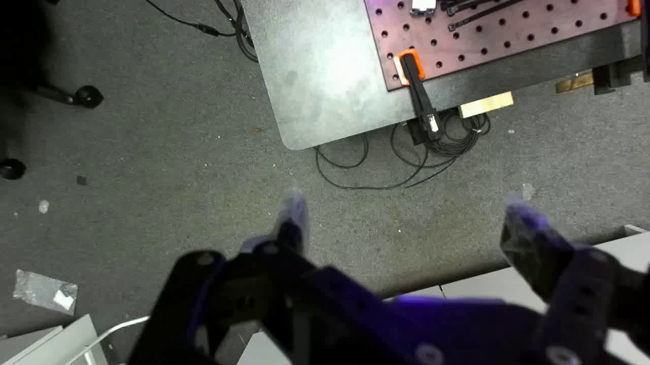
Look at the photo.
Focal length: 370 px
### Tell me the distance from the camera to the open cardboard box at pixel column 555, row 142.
No open cardboard box in view, so I can't say.

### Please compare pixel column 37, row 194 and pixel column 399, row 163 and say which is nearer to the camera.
pixel column 399, row 163

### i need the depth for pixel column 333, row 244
1.26m

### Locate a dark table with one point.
column 330, row 66

